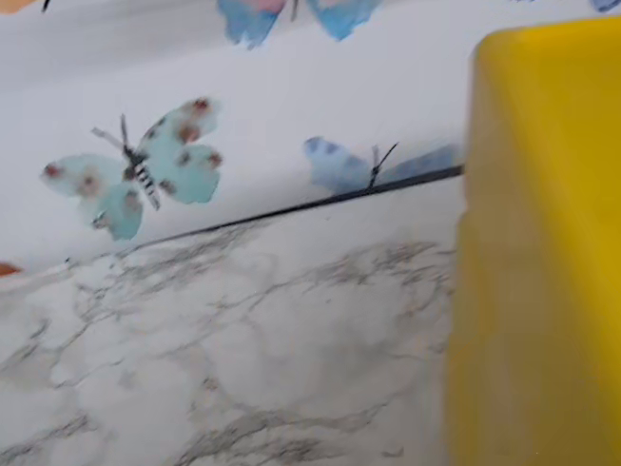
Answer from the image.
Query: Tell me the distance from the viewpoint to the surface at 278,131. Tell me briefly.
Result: From where the picture was taken, the surface at 278,131 is about 20.4 in away.
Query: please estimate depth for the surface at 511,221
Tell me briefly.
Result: The distance from the camera to the surface at 511,221 is 8.6 in.
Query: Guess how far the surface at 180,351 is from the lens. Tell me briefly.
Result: In this image, the depth of the surface at 180,351 is roughly 17.4 in.
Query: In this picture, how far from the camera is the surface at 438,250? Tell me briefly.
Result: In this image, the depth of the surface at 438,250 is roughly 19.6 in.
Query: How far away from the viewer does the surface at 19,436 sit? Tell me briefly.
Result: Along the camera's viewing axis, the surface at 19,436 is 15.5 in out.
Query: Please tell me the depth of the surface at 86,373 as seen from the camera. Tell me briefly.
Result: Relative to the camera, the surface at 86,373 sits at a depth of 17.0 in.
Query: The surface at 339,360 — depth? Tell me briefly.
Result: The surface at 339,360 appears at a camera distance of 16.9 in.
